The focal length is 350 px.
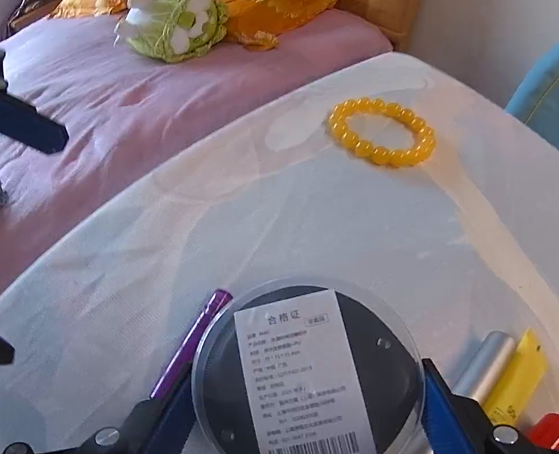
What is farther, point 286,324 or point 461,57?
point 461,57

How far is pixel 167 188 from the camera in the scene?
0.666ft

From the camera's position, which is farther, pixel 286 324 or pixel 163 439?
pixel 286 324

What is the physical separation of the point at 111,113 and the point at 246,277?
629 mm

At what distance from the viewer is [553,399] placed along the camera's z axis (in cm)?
12.5

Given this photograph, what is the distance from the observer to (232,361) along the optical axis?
0.10 m

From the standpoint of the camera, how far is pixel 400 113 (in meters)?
0.25

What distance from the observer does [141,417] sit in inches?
3.04

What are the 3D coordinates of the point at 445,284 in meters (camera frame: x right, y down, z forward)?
(0.088, 0.029, 0.167)

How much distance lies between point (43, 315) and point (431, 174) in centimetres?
25.1

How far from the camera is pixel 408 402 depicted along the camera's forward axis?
90mm

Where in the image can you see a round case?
(306, 392)

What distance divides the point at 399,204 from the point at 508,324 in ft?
0.31

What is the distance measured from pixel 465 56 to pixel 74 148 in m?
1.06

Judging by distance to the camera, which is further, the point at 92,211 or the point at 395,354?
the point at 92,211

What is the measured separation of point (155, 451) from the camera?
0.226 feet

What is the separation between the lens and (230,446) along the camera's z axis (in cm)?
8.9

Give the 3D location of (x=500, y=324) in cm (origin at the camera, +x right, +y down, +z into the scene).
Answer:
(11.8, 4.9, 15.3)
